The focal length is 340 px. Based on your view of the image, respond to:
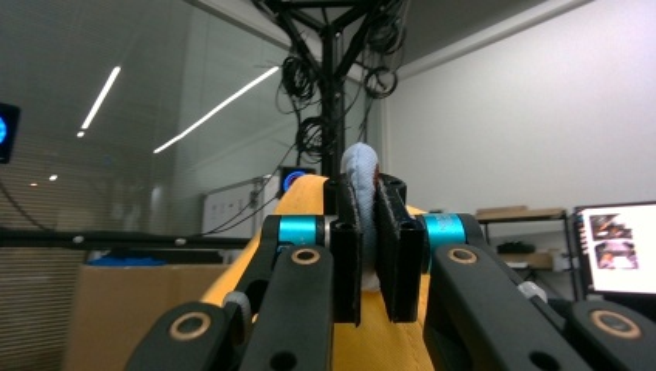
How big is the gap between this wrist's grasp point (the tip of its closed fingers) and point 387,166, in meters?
4.021

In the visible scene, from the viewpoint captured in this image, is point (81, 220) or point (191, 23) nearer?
point (81, 220)

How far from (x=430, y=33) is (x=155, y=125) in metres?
3.262

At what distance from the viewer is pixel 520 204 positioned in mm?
2950

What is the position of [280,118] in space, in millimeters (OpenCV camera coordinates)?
(-433, -609, 3078)

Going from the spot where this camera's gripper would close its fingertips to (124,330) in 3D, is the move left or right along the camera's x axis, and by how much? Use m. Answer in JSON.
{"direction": "left", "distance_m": 0.796}

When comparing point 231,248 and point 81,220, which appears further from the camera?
point 81,220

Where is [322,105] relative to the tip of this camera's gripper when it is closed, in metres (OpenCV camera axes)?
(-0.033, -0.345, 1.331)

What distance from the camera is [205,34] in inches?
110.57

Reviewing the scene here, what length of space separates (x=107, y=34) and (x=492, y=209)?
326.3 cm

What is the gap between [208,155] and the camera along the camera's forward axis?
101.35 inches

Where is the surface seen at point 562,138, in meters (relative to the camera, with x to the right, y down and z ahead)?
(1.971, -0.392, 2.813)

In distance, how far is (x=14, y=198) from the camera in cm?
185.1

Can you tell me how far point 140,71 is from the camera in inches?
94.92

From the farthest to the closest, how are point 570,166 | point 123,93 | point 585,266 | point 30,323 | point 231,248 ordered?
point 570,166, point 123,93, point 30,323, point 585,266, point 231,248

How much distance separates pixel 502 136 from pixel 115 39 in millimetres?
3298

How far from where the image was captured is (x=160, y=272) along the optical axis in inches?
55.59

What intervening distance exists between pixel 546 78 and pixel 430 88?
1175 millimetres

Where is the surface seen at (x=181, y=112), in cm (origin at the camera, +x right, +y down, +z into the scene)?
(-110.5, -54.9, 253.1)

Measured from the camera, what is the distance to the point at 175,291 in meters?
1.430

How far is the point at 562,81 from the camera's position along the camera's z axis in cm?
289.2

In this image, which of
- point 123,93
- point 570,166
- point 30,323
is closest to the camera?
point 30,323

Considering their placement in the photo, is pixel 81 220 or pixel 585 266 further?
pixel 81 220

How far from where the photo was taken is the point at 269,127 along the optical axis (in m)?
2.982

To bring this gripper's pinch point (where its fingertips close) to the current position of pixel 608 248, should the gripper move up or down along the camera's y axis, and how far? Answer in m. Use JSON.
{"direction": "down", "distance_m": 0.255}

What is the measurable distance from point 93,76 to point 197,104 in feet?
2.220

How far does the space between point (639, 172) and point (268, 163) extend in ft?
9.227
